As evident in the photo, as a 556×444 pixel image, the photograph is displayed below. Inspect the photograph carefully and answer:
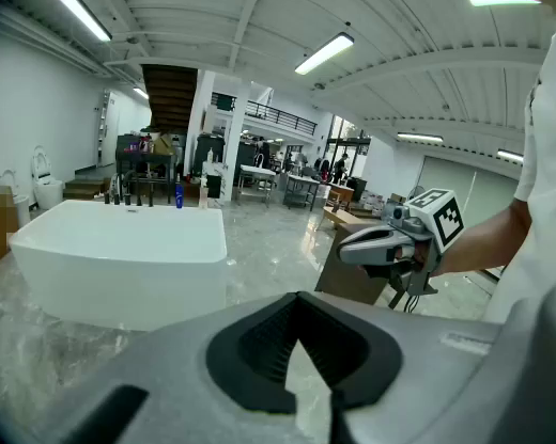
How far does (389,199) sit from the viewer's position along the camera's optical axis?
4.86m

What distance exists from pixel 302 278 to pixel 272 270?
13.21 inches

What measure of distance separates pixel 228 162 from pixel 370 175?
529.6 centimetres

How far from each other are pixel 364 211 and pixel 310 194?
6.848 ft

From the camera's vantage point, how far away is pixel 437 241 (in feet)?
0.50

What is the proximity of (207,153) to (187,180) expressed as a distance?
2.405ft

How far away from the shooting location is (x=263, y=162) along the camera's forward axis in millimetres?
3877

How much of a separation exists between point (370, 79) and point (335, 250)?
262.8 centimetres

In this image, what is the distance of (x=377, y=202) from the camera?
5.06 m

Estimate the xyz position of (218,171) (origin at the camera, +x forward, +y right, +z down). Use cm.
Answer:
(283.7, -110.4, -92.9)

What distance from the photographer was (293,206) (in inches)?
165.37

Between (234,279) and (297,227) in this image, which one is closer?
(234,279)

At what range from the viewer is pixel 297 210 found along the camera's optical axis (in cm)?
394.9

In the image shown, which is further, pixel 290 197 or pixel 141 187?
pixel 290 197

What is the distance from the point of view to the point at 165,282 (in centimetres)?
70.9

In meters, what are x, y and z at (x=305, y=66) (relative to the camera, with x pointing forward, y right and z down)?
(1.768, 0.355, -2.285)

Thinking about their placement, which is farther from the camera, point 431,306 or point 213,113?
point 213,113

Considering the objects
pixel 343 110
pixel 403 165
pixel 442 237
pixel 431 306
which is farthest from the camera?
pixel 403 165

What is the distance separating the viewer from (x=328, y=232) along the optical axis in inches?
120.19

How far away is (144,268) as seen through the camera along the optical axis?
641 millimetres

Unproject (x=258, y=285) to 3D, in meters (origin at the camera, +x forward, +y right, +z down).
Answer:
(1.489, -0.192, 0.606)

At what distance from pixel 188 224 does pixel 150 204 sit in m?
0.46

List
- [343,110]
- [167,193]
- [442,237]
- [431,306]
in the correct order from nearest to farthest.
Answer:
[442,237]
[431,306]
[167,193]
[343,110]
